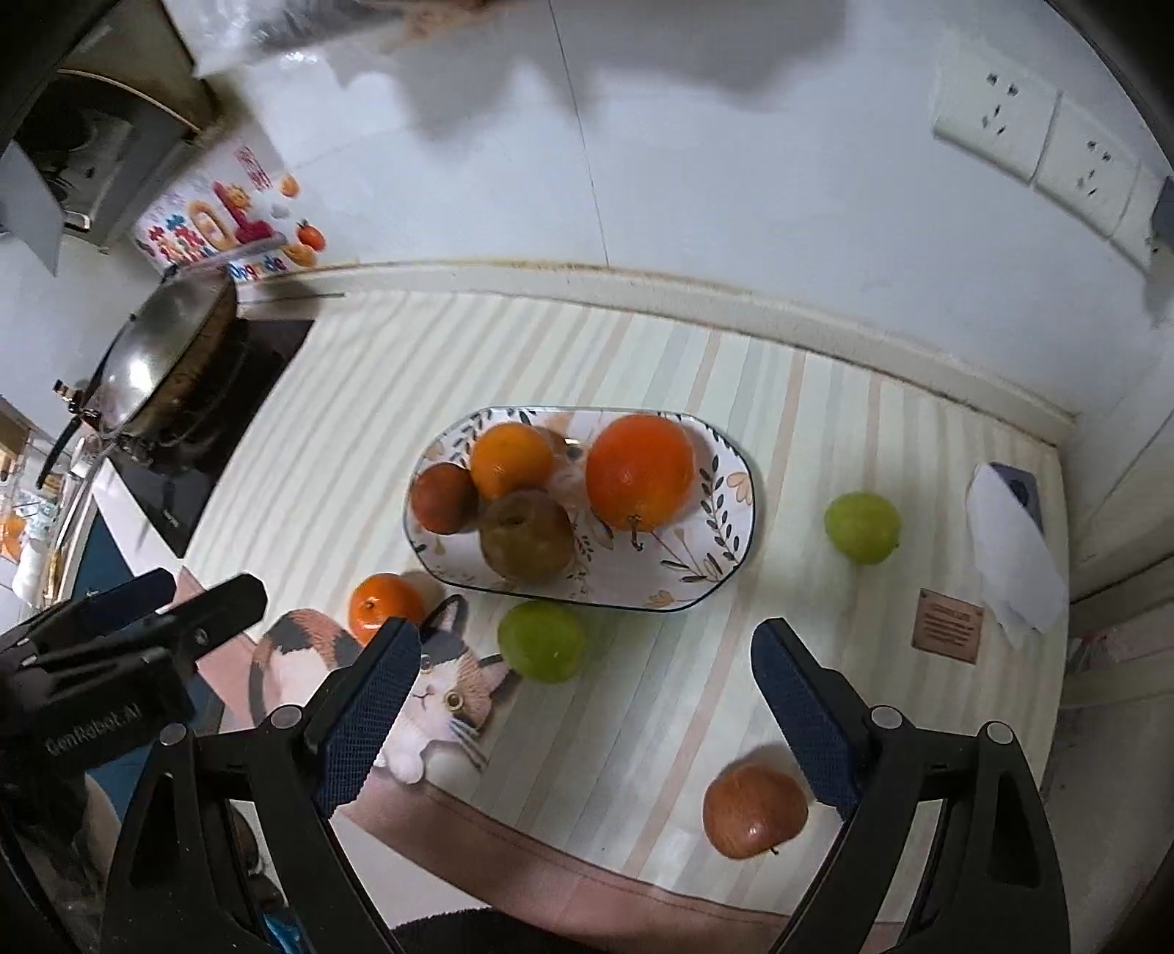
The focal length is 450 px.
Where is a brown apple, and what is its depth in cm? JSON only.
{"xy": [525, 533], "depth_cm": 29.0}
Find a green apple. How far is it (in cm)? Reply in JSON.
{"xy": [543, 641], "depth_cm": 27.4}
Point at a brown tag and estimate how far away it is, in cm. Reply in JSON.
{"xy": [948, 624], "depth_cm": 26.3}
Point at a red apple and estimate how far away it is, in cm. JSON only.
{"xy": [753, 809], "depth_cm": 20.4}
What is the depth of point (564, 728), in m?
0.291
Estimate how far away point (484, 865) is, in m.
0.250
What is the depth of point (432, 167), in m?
0.342
